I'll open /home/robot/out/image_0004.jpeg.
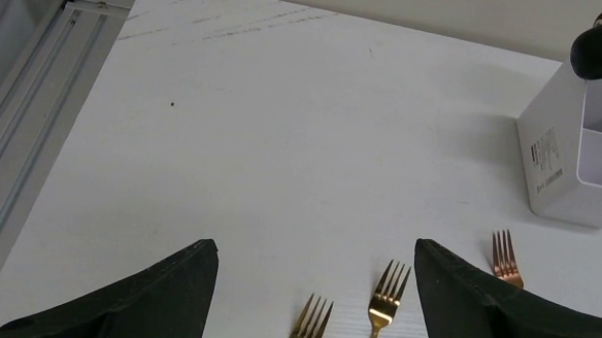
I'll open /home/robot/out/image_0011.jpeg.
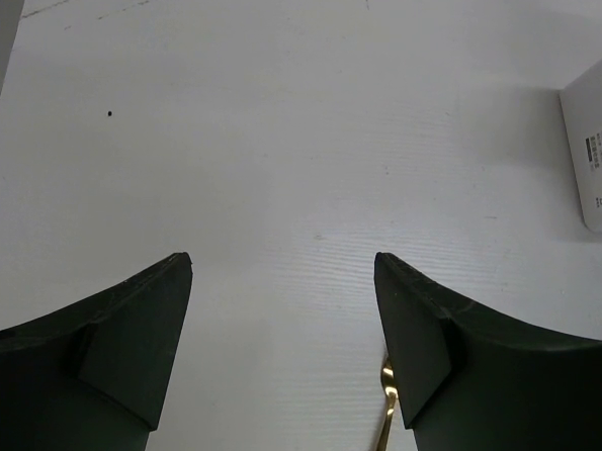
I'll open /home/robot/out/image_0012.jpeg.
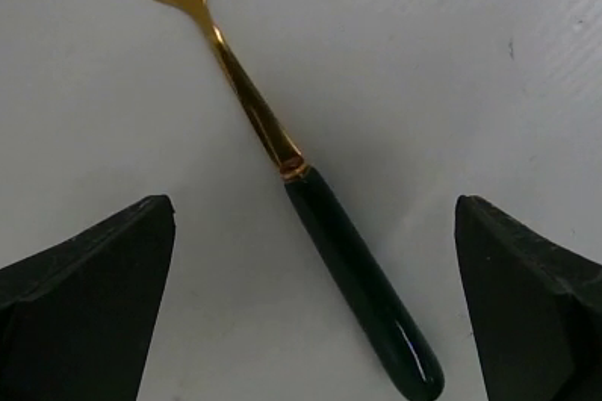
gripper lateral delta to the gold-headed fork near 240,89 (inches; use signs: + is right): -0.7
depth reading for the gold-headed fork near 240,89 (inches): 6.2
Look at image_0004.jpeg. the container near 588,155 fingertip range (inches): 14.9
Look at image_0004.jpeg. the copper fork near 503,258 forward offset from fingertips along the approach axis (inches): 5.0
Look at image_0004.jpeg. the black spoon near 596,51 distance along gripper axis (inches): 9.7
